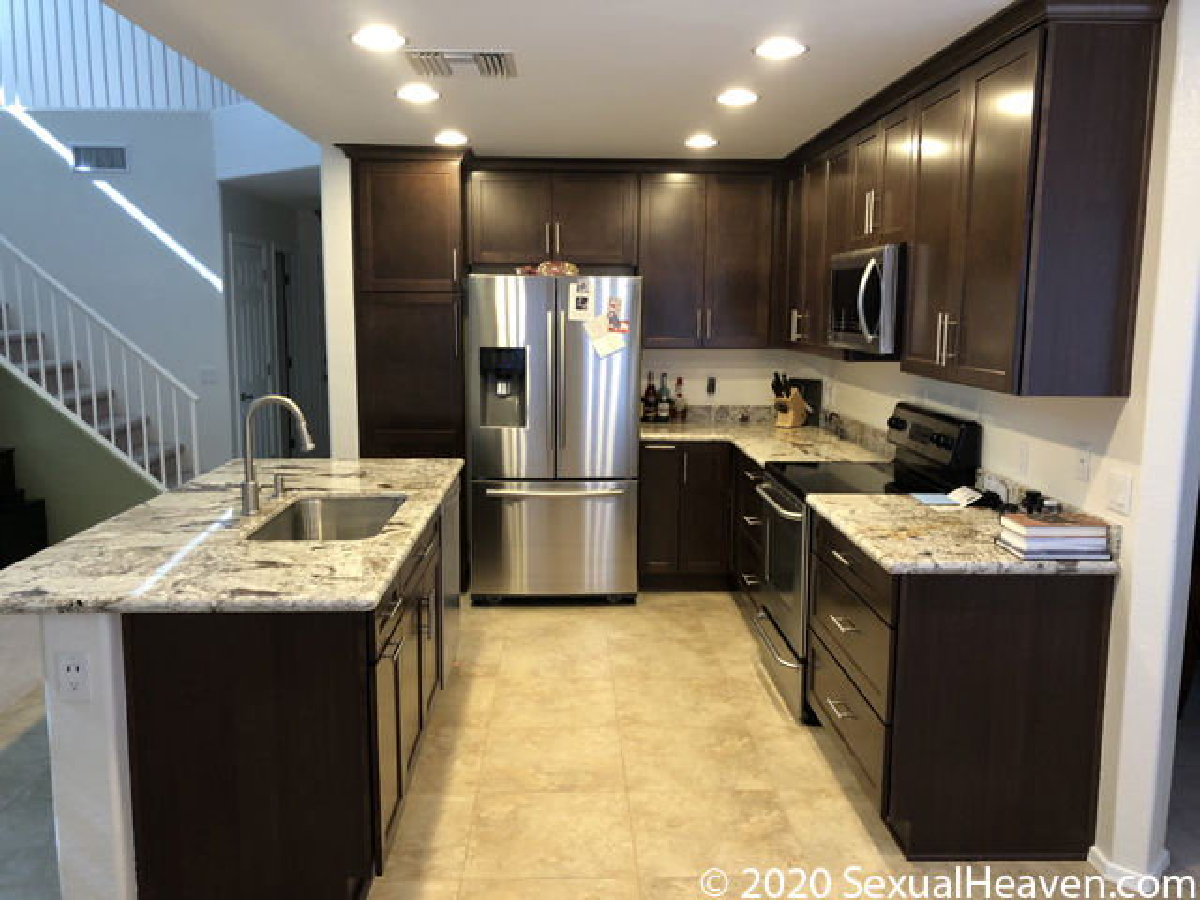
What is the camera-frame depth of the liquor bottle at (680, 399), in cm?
534.8
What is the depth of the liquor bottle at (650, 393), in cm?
527.7
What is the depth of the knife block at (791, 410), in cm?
512.1
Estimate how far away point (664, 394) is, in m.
5.254
